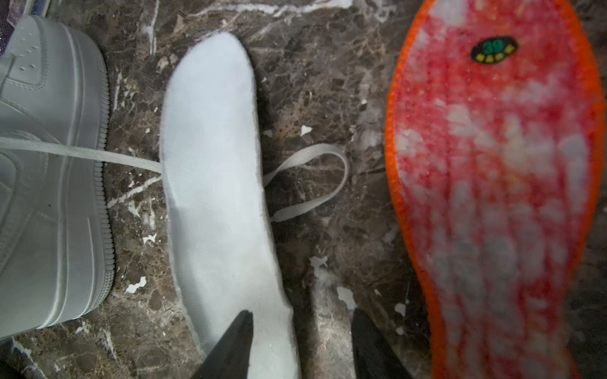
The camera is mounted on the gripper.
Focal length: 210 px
Next, the distance between pixel column 517, row 319 and pixel column 154, row 15. I need it in mm. Use a full sentence. The actual distance between pixel column 517, row 319 and pixel column 154, row 15 is close to 327 mm.
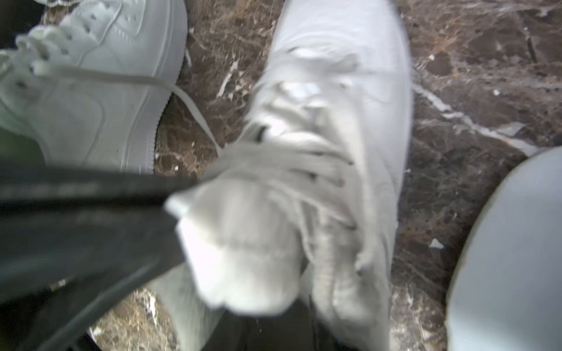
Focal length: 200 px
Next, the distance between pixel column 420, row 239 and pixel column 156, row 92. I need it in mm. Use a full sentence. The actual distance between pixel column 420, row 239 and pixel column 156, row 92 is close to 268 mm.
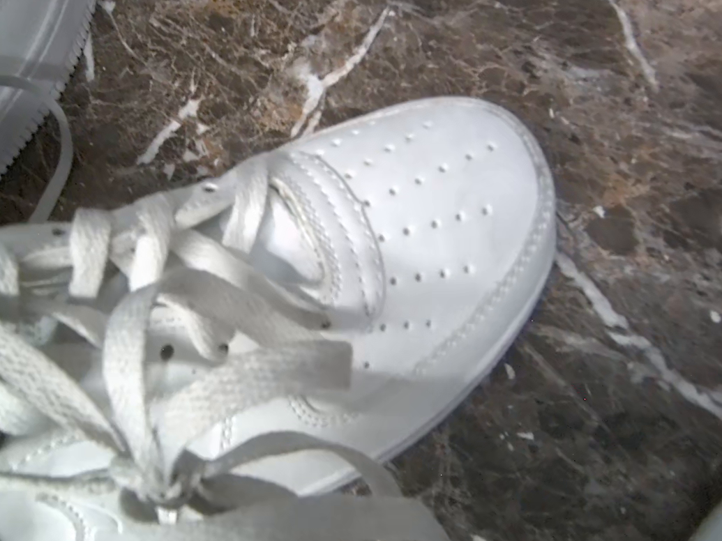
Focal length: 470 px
Next, the distance between pixel column 122, row 420 and pixel column 452, row 382. I need it in mm. Use a full sentence. The actual distance between pixel column 122, row 420 and pixel column 452, row 382 is close to 96 mm.
